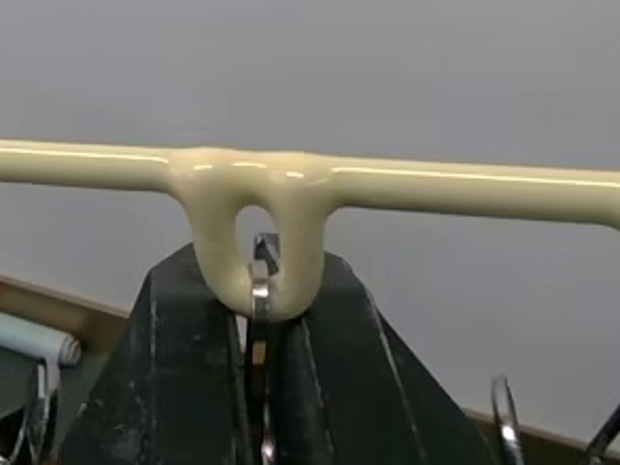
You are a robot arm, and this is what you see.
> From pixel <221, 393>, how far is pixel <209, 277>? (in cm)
1.4 centimetres
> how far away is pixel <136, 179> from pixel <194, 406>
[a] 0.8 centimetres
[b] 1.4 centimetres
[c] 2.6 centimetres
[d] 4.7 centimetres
c
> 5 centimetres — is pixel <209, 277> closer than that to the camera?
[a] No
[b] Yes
a
